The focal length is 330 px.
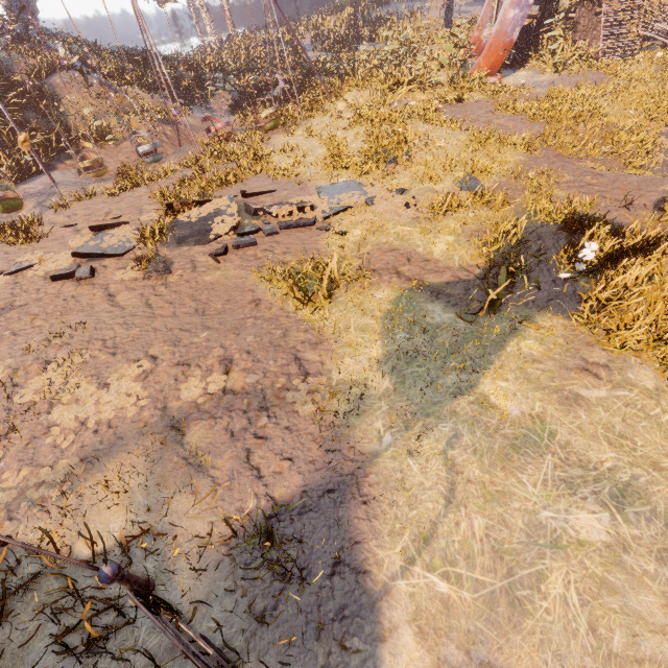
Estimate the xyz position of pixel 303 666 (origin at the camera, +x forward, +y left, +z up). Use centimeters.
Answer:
(304, 28, -302)

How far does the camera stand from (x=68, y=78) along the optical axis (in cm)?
1858

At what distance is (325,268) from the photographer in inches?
294

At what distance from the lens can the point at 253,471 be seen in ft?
13.7

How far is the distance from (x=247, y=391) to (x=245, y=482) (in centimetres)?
142

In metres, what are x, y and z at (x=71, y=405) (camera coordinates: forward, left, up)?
(5.21, 4.10, -1.12)

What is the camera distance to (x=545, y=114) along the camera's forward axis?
12.4 m

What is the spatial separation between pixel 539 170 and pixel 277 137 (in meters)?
12.2

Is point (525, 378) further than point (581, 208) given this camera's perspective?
No

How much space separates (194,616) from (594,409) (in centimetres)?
506

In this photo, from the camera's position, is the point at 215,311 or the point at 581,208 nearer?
the point at 215,311

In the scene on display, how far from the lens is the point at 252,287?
24.9ft

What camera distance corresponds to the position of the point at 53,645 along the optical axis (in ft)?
10.5

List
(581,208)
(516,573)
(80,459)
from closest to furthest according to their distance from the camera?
(516,573)
(80,459)
(581,208)

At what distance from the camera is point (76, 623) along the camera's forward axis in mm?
3197

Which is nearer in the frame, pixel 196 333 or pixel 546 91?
pixel 196 333

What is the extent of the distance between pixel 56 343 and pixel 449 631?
757cm

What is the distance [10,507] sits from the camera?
4184 millimetres

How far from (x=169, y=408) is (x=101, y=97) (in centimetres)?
2300

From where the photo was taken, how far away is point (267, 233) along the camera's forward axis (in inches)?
363

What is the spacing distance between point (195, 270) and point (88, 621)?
6.81 metres

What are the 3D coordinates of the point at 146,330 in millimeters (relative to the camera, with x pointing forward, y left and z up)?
(6414, 3598, 70)

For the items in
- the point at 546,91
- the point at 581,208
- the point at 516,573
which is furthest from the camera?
the point at 546,91
